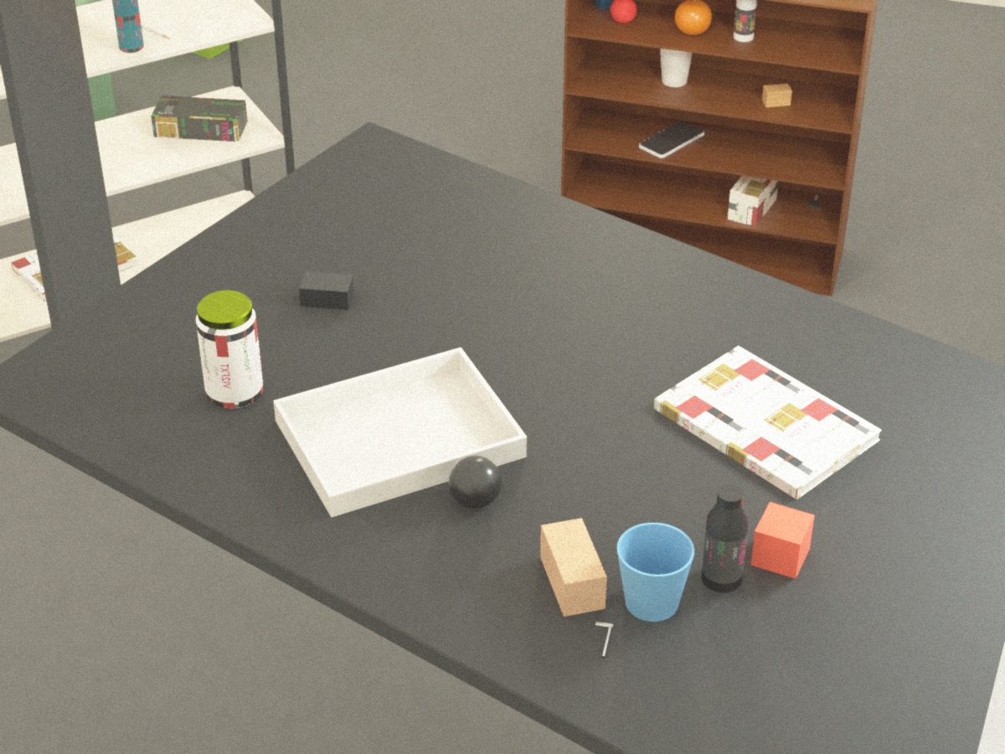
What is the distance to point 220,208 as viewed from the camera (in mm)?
4422

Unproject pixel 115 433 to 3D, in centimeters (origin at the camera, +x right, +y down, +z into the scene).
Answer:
(-51.1, 7.5, 240.0)

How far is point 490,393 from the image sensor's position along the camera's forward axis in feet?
7.908

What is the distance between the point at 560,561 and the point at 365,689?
3.883 feet

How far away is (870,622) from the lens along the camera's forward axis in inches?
83.84

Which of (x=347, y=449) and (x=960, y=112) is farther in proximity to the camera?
(x=960, y=112)

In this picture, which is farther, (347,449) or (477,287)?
(477,287)

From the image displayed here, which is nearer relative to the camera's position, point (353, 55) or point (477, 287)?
point (477, 287)

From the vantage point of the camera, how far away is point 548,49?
5070 mm

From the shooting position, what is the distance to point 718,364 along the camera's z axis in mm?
2486

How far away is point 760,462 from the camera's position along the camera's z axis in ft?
7.637

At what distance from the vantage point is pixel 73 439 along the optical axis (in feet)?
7.845

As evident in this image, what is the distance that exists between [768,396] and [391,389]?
0.509 m

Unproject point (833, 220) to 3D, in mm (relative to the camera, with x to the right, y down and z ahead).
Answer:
(753, -355, 4127)

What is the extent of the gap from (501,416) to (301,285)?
40.2 cm

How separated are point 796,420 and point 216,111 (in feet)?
6.884

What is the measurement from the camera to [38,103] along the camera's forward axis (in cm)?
350.8
